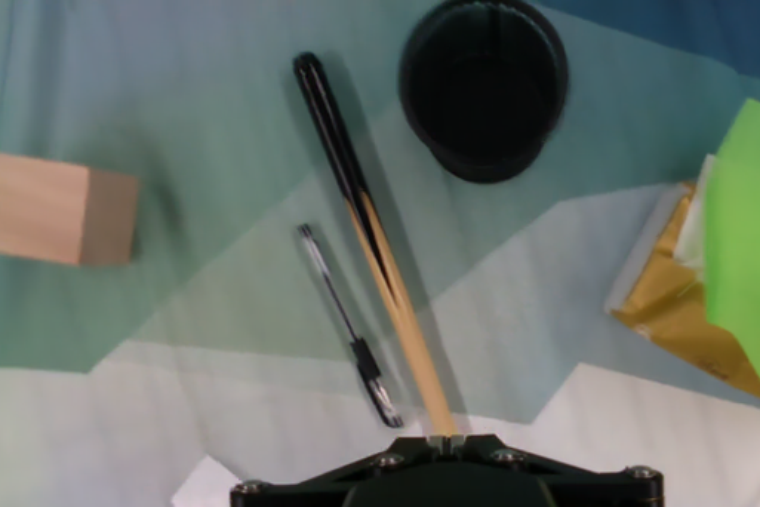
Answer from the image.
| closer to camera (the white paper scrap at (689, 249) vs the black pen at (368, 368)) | The white paper scrap. |
